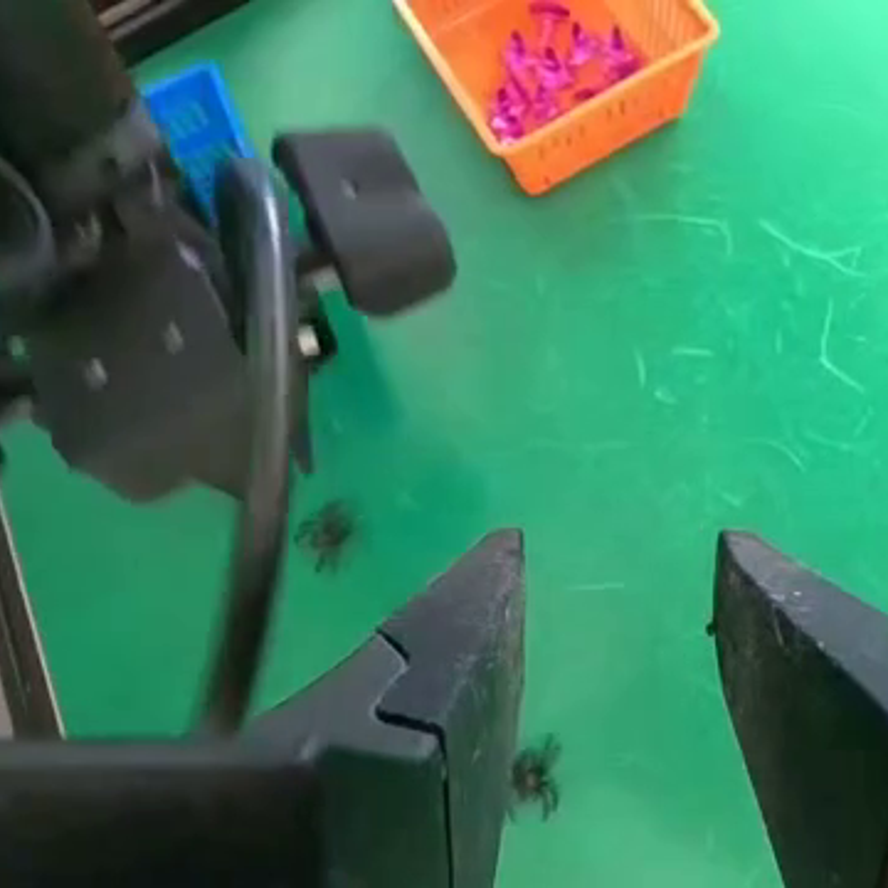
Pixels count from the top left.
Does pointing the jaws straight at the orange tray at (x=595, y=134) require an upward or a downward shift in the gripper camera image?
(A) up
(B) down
(A)

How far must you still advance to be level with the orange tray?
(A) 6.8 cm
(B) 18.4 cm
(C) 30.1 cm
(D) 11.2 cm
(C)

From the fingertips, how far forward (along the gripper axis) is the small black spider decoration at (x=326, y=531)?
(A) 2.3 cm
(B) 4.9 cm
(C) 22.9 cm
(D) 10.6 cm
(C)

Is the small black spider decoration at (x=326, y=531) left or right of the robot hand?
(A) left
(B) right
(A)

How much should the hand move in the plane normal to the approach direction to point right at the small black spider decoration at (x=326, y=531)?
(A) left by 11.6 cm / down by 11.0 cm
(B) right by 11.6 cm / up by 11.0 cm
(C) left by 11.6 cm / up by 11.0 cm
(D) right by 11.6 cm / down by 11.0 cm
(A)

